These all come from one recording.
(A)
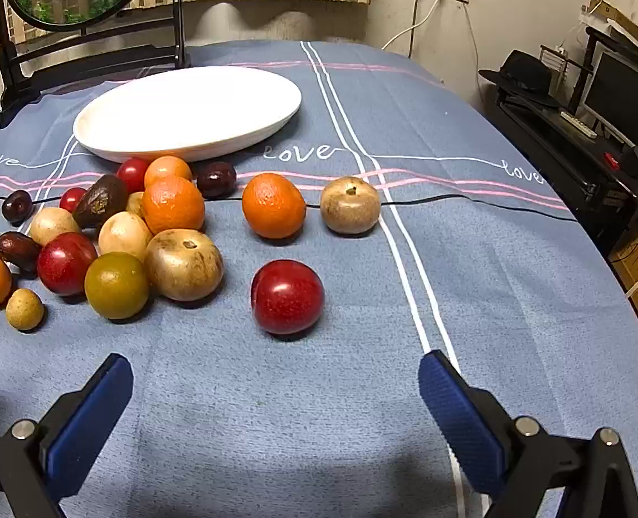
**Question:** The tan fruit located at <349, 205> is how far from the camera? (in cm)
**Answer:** 22.1

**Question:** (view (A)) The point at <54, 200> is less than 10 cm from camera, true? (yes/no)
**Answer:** no

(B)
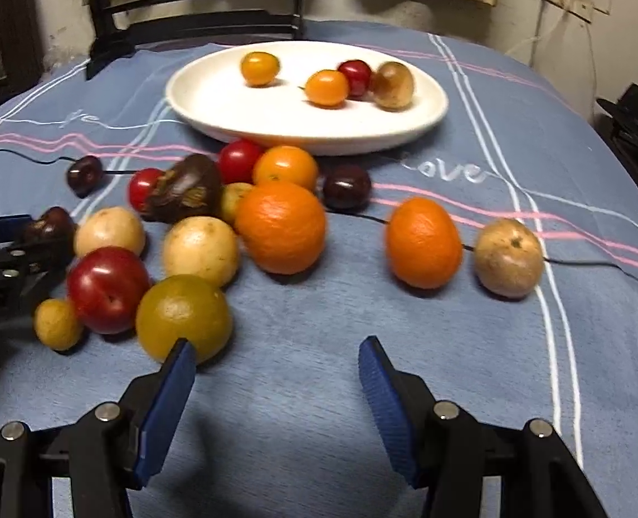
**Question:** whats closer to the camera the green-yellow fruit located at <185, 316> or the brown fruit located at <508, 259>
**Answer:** green-yellow fruit

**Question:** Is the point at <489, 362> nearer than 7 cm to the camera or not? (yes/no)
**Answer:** no

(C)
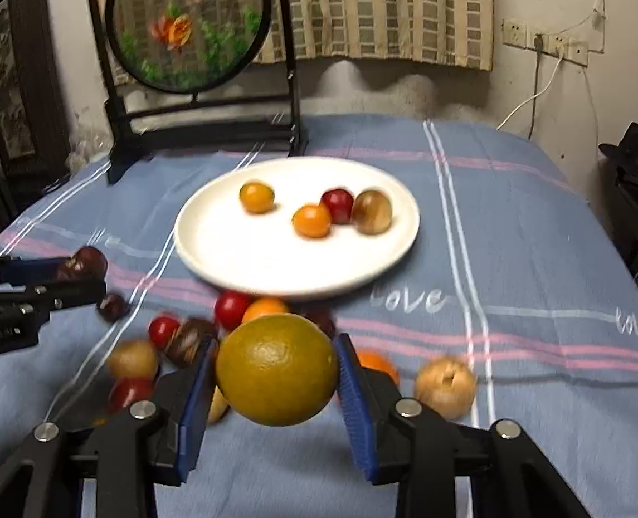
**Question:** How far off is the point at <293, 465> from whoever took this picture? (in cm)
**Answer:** 18.1

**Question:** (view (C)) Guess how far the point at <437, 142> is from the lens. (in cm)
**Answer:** 51.6

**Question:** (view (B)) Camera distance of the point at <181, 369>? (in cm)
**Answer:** 9.8

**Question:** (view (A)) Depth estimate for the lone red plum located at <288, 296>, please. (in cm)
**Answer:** 15.9

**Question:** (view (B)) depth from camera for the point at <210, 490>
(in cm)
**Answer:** 9.9

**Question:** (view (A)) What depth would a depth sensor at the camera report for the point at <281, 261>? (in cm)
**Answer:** 17.2

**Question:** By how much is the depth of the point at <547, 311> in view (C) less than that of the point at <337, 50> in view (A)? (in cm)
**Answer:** 30.6

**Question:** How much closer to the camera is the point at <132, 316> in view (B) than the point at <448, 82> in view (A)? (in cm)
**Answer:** 100.7

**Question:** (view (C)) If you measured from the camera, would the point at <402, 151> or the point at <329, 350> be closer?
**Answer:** point at <329, 350>

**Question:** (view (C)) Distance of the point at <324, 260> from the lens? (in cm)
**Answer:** 32.6

